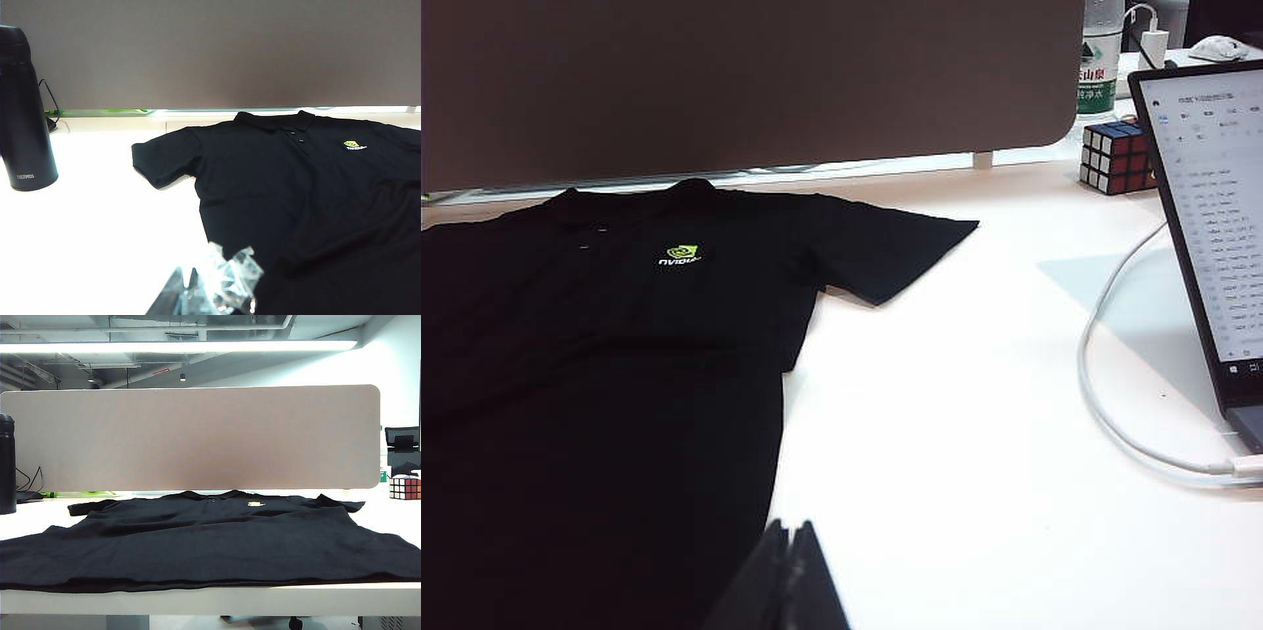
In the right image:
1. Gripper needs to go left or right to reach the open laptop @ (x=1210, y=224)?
right
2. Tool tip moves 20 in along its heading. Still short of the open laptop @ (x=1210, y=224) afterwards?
Nope
